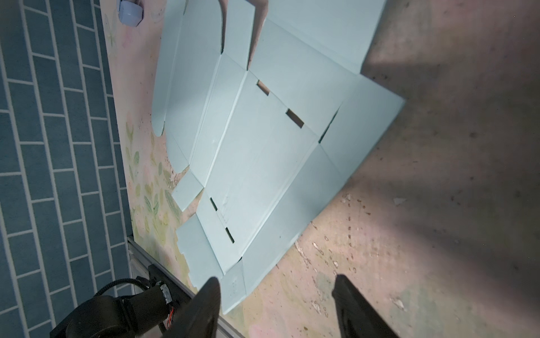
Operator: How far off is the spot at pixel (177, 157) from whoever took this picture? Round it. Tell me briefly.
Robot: Its depth is about 30 centimetres.
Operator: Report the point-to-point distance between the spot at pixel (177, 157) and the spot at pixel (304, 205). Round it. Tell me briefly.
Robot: Just about 23 centimetres.
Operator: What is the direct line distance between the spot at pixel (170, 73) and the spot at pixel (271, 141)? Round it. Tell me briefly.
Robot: I'd say 22 centimetres.
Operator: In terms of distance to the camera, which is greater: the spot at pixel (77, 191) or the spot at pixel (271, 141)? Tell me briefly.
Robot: The spot at pixel (77, 191) sits farther back.
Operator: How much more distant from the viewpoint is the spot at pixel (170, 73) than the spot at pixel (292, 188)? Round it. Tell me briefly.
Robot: Close to 12 centimetres.
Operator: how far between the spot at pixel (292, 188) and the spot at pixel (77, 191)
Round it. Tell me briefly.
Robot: Roughly 63 centimetres.
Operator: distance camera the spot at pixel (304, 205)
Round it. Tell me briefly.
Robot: Its depth is about 15 centimetres.
